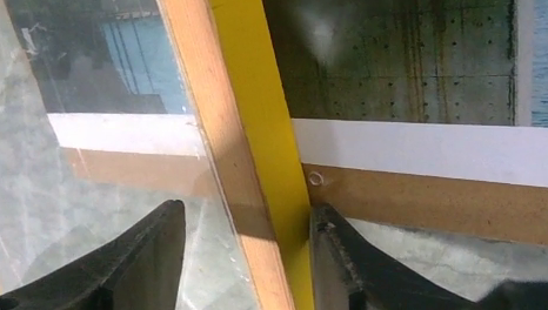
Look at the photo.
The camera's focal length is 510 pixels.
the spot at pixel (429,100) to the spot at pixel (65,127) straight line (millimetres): 146
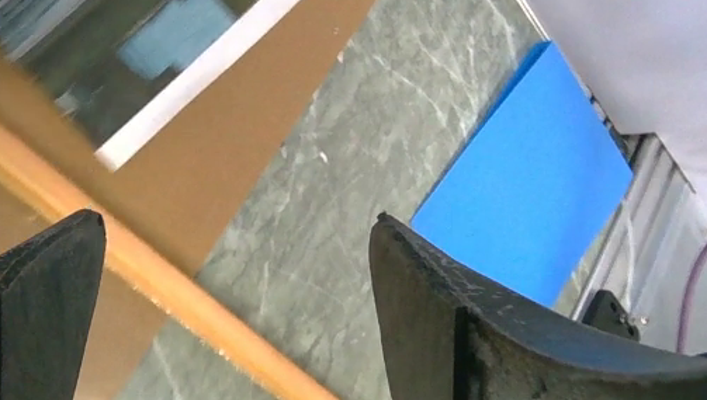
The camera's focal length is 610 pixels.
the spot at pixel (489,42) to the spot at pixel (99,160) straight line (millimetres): 351
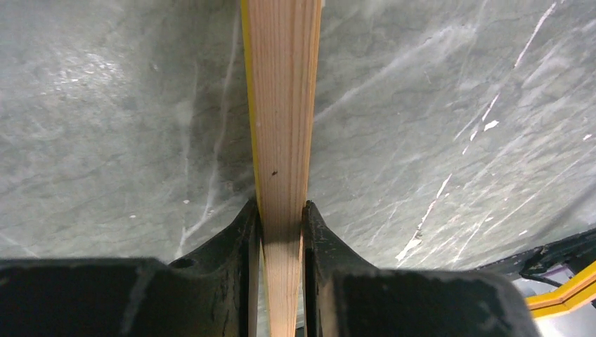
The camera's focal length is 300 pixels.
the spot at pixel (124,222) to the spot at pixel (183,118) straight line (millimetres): 61
